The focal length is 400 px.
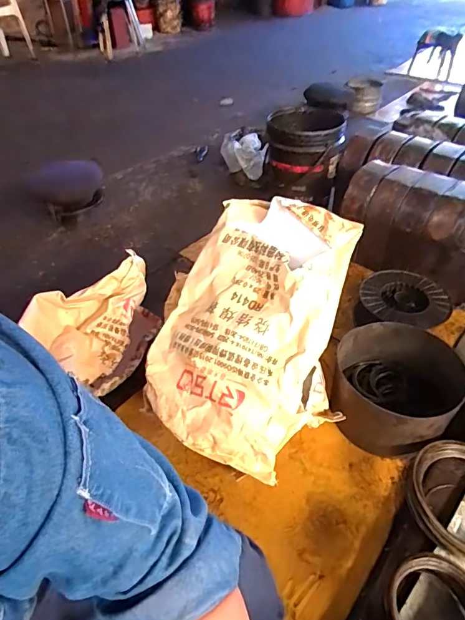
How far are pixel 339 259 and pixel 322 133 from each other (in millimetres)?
650

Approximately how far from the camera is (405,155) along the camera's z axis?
1355 mm

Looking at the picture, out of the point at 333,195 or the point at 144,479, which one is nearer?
the point at 144,479

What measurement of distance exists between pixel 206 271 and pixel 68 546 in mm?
724

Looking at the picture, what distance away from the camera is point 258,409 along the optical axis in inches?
30.18

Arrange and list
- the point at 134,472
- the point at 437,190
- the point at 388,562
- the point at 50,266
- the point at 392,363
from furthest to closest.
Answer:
the point at 50,266 > the point at 437,190 > the point at 392,363 > the point at 388,562 > the point at 134,472

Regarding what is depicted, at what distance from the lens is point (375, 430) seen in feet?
2.66

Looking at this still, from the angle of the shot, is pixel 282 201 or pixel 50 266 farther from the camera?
pixel 50 266

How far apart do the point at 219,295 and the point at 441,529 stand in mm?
589

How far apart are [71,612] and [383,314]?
0.89m

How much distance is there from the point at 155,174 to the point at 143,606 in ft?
5.87

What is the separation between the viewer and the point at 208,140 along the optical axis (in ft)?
6.98

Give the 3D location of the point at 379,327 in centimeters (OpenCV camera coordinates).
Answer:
(34.0, 4.0, 93.4)

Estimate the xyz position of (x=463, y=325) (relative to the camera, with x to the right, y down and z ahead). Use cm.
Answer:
(63.0, 4.3, 110.3)

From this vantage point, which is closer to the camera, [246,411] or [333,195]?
[246,411]

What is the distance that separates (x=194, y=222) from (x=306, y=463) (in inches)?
37.80

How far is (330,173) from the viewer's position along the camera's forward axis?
1432 mm

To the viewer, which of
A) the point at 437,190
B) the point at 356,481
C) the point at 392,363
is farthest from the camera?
the point at 437,190

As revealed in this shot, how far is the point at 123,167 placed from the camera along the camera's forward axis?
1847mm

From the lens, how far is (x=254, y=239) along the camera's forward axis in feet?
2.85

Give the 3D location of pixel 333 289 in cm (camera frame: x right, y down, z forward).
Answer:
(20.3, -4.1, 81.2)

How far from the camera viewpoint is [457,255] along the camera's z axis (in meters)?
1.10

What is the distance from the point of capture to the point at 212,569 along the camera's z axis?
11.66 inches
